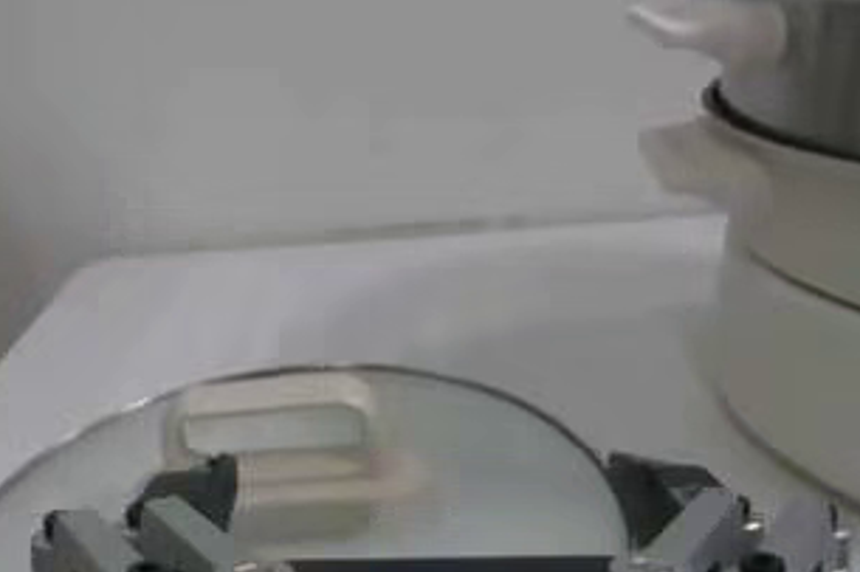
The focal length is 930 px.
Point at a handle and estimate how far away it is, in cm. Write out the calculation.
Pixel: (728, 26)
Endpoints: (633, 8), (784, 42)
Size in pixels = √((784 − 633)² + (42 − 8)²) = 155 px
Actual size ≈ 6.4 cm
Distance = focal length × actual size / size in pixels = 930 × 6.4 / 155 = 38.4 cm
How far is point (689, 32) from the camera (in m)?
0.36
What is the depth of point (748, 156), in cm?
37.1
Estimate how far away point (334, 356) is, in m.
0.54
